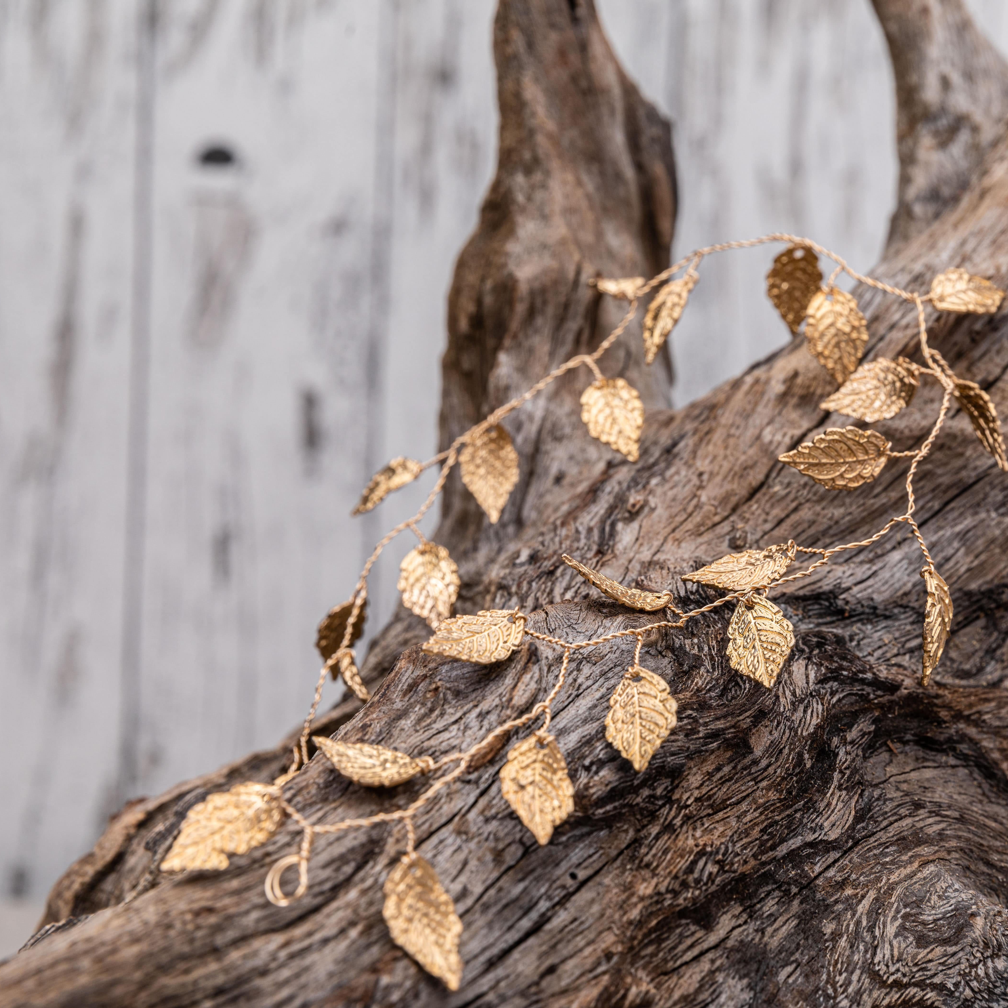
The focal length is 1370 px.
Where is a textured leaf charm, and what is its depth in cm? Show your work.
Position in the image: (424, 919)
Edge pixels: (400, 860), (453, 989)
Apparent size = √((453 - 400)² + (989 - 860)²) = 139 px
True size ≈ 2.3 cm
Depth = focal length · true size / apparent size = 1370 · 2.3 / 139 = 22.7 cm
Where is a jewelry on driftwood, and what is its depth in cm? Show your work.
Position in the image: (504, 628)
Edge pixels: (166, 869), (976, 277)
Apparent size = √((976 - 166)² + (869 - 277)²) = 1003 px
True size ≈ 19.9 cm
Depth = focal length · true size / apparent size = 1370 · 19.9 / 1003 = 27.2 cm
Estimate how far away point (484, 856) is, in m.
0.236
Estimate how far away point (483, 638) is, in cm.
26.0
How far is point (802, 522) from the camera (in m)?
0.305
